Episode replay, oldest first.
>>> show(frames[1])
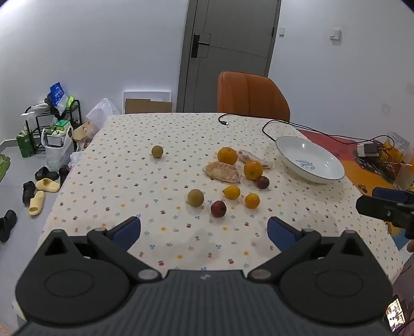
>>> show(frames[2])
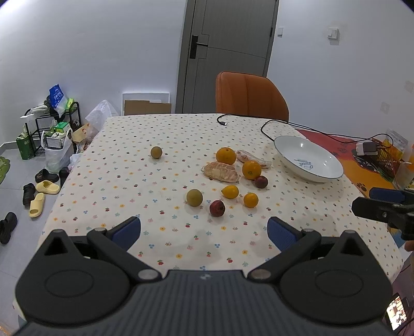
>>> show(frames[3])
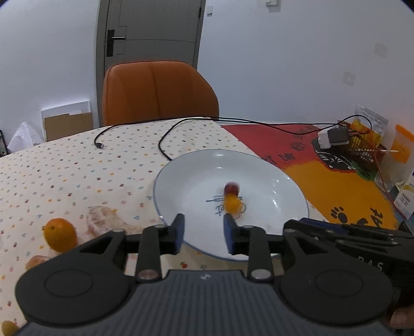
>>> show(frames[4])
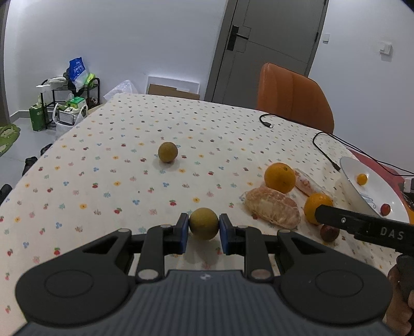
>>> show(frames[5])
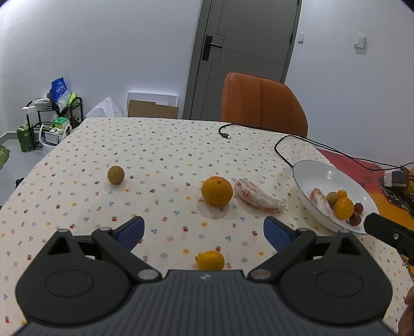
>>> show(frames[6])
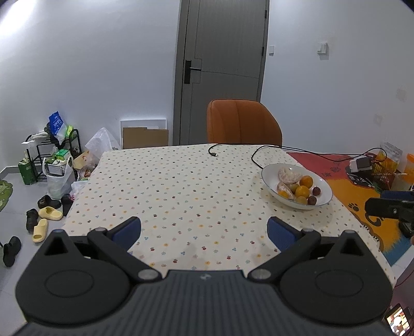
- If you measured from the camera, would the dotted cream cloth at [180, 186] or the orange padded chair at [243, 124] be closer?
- the dotted cream cloth
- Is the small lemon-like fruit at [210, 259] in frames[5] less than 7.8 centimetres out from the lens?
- no
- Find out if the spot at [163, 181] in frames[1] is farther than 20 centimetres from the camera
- yes
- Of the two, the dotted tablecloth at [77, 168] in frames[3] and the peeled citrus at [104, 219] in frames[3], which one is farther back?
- the dotted tablecloth
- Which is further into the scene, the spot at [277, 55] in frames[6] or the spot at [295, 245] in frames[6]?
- the spot at [277, 55] in frames[6]
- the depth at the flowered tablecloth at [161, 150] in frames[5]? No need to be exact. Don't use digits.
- thirty-six centimetres
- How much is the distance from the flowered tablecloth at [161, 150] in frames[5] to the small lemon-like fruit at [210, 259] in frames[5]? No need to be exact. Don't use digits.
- twenty-five centimetres
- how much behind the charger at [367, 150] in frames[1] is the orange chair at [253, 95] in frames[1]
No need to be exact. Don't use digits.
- twenty-eight centimetres
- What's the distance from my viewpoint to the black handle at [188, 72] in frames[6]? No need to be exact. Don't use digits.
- one hundred sixty-one centimetres
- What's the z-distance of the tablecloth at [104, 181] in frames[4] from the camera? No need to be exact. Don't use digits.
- nineteen centimetres
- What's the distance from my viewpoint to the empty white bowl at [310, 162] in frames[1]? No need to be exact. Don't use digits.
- forty-eight centimetres
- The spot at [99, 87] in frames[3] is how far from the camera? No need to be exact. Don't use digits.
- one hundred twenty-seven centimetres
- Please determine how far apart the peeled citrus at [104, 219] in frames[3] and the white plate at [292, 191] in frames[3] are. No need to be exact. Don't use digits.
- twenty-six centimetres
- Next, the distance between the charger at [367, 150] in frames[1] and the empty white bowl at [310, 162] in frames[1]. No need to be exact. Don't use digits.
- forty-one centimetres
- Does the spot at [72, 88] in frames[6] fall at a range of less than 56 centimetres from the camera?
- no
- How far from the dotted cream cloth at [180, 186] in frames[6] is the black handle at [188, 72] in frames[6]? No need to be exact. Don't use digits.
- one hundred forty-eight centimetres
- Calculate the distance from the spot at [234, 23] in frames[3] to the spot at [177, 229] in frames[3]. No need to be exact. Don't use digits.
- one hundred thirty-nine centimetres
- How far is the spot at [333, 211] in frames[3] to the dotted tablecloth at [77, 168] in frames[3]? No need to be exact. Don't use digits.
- forty-seven centimetres
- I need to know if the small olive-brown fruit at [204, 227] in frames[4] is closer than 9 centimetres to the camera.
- no
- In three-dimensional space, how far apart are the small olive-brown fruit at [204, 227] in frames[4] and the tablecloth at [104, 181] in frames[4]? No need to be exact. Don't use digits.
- thirteen centimetres
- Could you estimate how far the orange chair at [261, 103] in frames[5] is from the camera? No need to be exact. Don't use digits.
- seventy-two centimetres
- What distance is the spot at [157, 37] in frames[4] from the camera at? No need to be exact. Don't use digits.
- one hundred twenty-six centimetres
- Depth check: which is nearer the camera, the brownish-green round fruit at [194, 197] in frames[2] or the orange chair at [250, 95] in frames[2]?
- the brownish-green round fruit
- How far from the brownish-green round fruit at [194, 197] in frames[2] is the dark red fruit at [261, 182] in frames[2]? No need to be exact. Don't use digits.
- fourteen centimetres
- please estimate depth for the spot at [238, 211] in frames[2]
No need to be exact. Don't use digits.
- thirty-one centimetres
